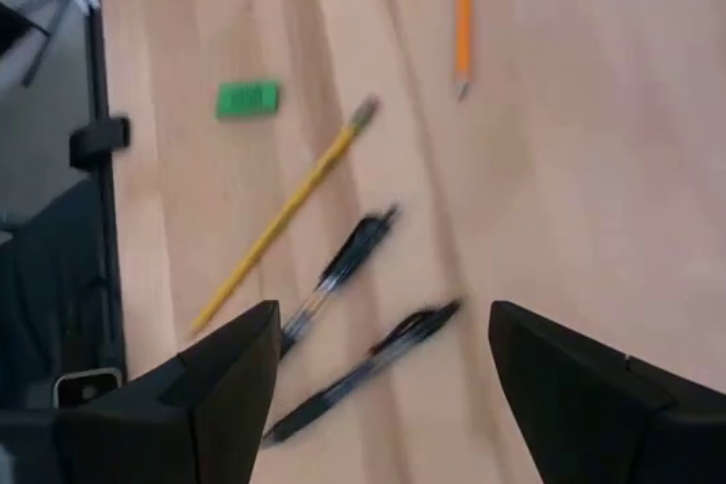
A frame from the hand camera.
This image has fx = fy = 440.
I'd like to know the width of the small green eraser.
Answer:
Roughly 0.9 inches
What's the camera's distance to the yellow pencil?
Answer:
Roughly 10.5 inches
